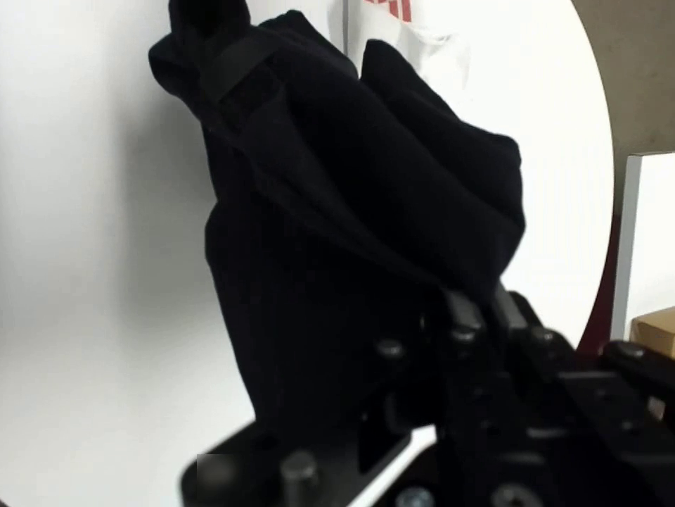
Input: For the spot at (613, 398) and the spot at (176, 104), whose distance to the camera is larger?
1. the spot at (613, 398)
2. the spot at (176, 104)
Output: 2. the spot at (176, 104)
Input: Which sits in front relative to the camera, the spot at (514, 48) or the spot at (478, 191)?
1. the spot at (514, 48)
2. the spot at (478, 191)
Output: 2. the spot at (478, 191)
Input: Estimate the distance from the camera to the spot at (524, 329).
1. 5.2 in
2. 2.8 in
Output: 1. 5.2 in
